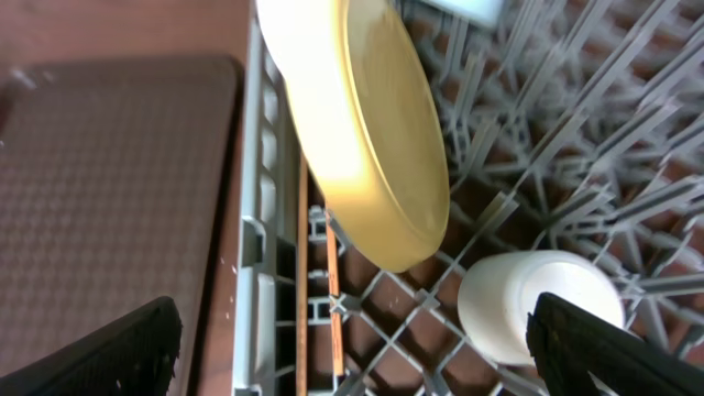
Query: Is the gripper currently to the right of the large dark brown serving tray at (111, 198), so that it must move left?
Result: yes
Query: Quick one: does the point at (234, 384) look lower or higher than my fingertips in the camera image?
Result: lower
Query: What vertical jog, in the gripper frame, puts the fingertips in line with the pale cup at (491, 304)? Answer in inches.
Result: down: 2.6
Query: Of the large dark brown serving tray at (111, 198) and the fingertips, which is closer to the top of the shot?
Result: the large dark brown serving tray at (111, 198)
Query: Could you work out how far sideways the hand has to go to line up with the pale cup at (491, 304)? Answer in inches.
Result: right: 3.1
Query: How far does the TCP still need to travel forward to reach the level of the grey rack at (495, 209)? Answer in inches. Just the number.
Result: 5.3
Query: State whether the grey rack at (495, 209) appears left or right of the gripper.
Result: right
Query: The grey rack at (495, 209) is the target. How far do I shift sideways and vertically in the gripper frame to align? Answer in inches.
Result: right: 3.7, down: 1.3
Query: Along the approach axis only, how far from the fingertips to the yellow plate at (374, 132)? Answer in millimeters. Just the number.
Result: 83
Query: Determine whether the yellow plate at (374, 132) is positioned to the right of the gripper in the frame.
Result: yes
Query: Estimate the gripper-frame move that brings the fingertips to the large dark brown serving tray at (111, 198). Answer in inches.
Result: left: 9.4, down: 3.1, forward: 9.8
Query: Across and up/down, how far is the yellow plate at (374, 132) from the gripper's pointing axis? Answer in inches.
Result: right: 0.4, up: 1.2
